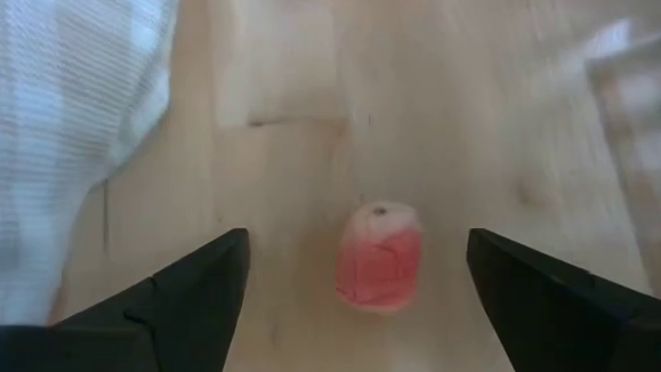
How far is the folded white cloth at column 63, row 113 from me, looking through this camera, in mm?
Close to 83 mm.
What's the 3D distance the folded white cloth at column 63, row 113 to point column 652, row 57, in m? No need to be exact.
Roughly 0.19 m in a straight line.
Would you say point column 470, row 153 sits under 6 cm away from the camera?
no
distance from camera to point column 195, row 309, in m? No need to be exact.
That's 0.07 m.
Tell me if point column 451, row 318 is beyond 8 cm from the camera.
yes
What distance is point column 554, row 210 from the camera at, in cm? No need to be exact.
13 cm.
